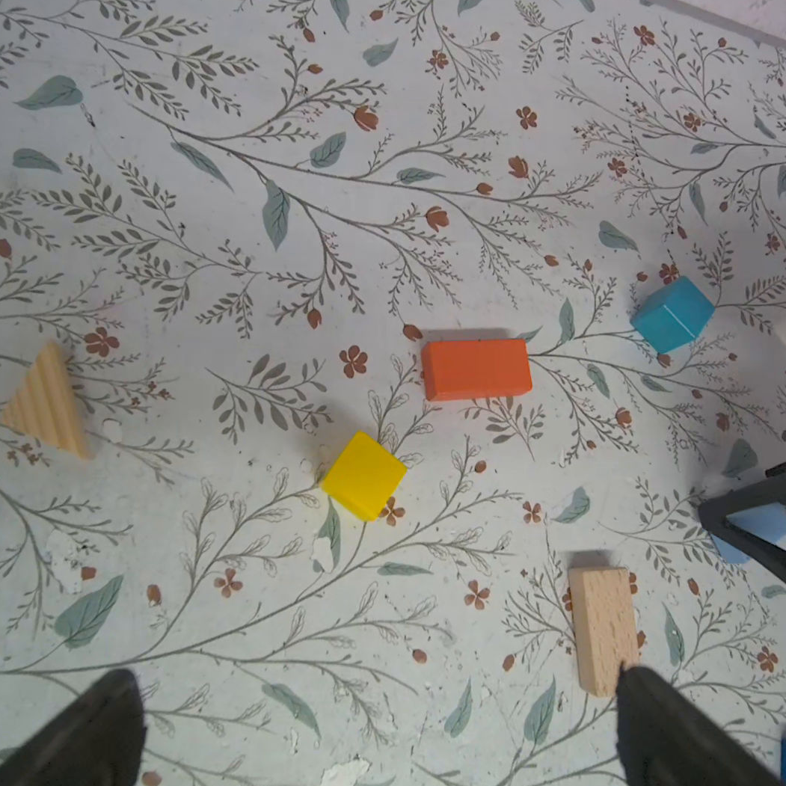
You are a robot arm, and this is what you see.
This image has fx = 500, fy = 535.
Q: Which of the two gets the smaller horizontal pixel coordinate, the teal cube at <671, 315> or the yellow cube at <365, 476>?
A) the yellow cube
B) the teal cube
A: A
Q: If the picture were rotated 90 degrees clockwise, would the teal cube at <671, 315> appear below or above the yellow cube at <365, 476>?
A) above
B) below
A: B
